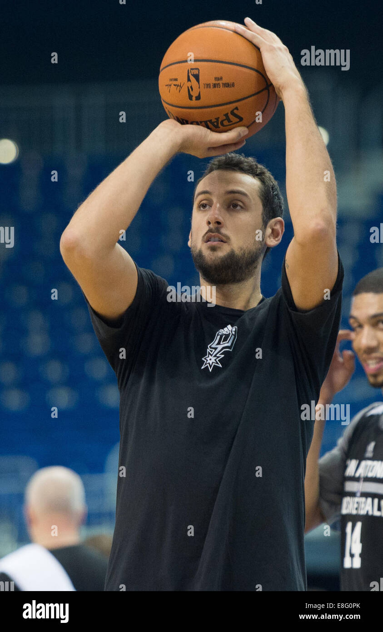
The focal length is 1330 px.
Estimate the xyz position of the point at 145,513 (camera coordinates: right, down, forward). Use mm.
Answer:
(-102, 432, 2920)

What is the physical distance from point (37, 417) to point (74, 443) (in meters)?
0.44

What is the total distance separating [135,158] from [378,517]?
2662 mm

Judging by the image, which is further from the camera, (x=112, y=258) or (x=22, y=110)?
(x=22, y=110)

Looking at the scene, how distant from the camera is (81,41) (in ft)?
42.8

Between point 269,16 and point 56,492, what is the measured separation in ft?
23.1

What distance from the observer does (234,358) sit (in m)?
3.16

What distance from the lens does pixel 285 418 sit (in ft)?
9.87

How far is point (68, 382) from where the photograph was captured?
12.4 m

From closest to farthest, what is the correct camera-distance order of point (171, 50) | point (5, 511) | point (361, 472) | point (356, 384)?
1. point (171, 50)
2. point (361, 472)
3. point (5, 511)
4. point (356, 384)

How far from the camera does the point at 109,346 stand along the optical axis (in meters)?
3.28

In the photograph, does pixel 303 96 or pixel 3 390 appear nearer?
pixel 303 96

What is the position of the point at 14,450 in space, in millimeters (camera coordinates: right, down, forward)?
(-1591, 1208, 11977)

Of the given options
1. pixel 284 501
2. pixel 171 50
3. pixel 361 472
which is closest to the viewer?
pixel 284 501

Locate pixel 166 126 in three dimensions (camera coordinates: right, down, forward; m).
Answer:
(-0.06, -0.48, 3.38)

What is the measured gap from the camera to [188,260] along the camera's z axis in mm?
12875

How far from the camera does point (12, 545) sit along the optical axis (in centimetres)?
953

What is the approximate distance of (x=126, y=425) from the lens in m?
3.16

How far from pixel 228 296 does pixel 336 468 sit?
100 inches

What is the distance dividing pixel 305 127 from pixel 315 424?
106 inches

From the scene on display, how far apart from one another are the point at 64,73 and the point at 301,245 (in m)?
10.4

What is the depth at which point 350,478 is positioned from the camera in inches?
224
